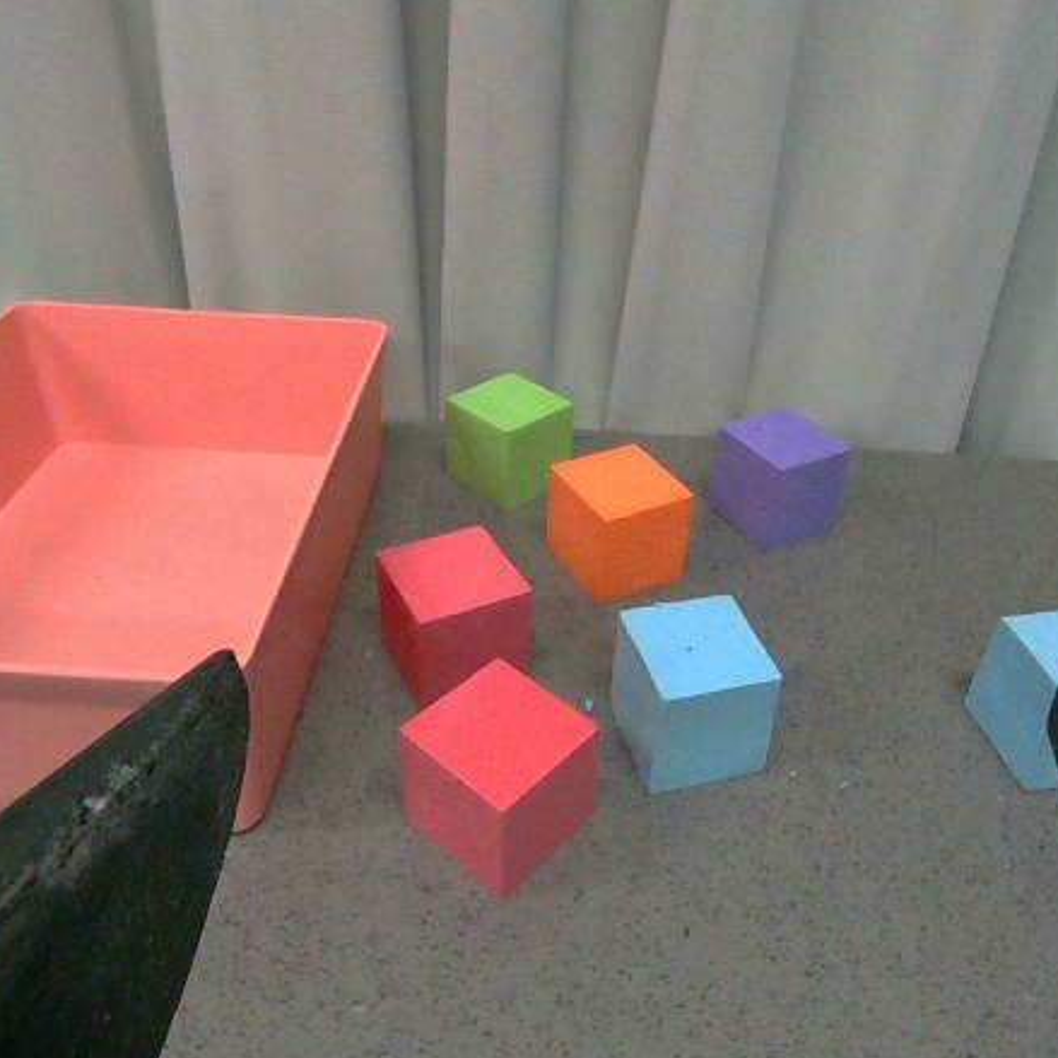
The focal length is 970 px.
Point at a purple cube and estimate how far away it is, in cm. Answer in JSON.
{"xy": [782, 468], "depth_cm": 57.4}
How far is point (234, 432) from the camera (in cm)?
66.1
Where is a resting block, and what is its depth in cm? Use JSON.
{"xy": [1027, 654], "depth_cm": 44.9}
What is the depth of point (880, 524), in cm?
64.4
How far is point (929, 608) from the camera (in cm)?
56.9
